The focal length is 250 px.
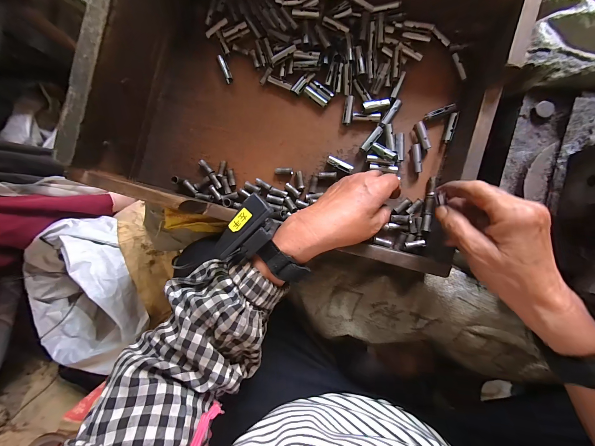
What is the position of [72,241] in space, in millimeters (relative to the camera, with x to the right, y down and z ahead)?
(-475, 39, 528)

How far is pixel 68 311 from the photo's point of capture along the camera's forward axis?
646mm

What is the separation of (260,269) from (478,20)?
40.4 cm

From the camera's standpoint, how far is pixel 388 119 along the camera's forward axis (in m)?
0.334

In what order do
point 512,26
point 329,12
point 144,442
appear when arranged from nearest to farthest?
point 144,442 → point 512,26 → point 329,12

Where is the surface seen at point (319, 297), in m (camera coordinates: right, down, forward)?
(0.031, 0.106, 0.354)

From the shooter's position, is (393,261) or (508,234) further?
(393,261)

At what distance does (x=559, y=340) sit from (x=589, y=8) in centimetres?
35.0

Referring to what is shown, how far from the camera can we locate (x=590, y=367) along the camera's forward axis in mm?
191

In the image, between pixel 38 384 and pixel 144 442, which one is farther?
pixel 38 384

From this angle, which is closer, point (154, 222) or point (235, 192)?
point (235, 192)

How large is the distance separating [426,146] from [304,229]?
0.700 feet

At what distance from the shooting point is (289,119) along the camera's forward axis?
1.174 ft

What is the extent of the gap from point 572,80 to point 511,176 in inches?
4.50

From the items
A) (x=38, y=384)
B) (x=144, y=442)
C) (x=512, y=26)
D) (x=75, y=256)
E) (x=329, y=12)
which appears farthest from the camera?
(x=38, y=384)

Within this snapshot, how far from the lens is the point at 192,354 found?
0.771 ft

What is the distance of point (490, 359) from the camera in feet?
1.109

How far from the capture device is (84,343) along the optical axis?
0.625 m

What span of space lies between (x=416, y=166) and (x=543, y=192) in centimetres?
13.4

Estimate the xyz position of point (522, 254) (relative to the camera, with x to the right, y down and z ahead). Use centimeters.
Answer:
(18.1, 2.5, 20.1)

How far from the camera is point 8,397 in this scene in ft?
2.445

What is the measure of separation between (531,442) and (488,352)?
0.601 ft

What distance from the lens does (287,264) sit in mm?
243
